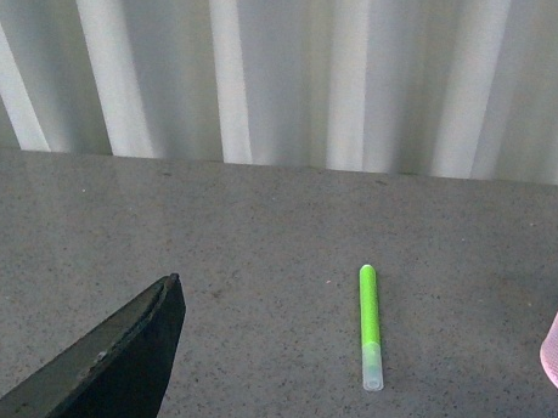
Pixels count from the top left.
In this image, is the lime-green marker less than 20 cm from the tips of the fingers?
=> No
